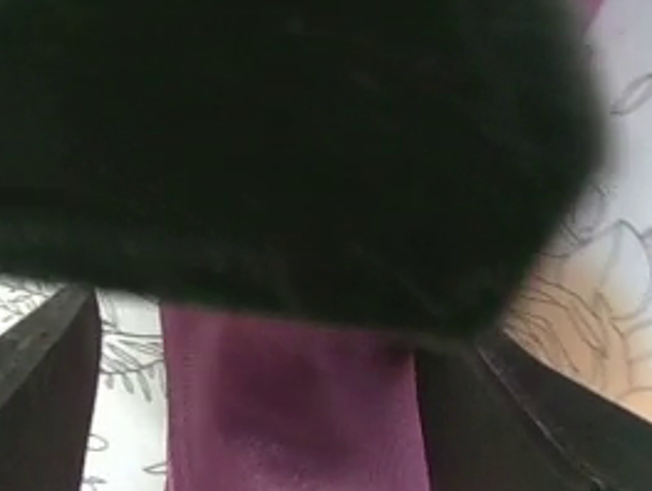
What's the depth to point [73, 112]? 0.034 metres
Range to point [583, 422]? 0.094 metres
Give me the range from the camera to point [390, 457]. 0.167 metres
how far away is point [276, 130] from the camera in this shot 0.036 metres
